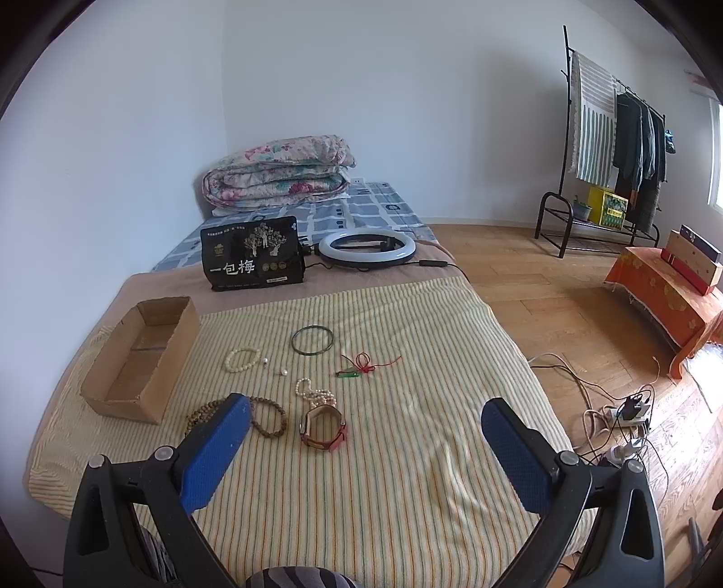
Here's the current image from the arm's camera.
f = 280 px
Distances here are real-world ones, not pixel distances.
As the crow flies, point (478,506) to point (518,203) is 84.6 in.
Between point (505,492) and point (358,306), the one that comes first in depth is point (505,492).
Looking at point (396,435) and point (518,203), the one further back is point (518,203).
Point (382,470) sits 10.9 in from the camera.
Measured in 3D, the distance from point (505,492) to point (489,515) is 1.3 in.
Point (478,506) sits 9.0 in from the camera.
Measured from the camera, point (489,515) is 8.6 in away.
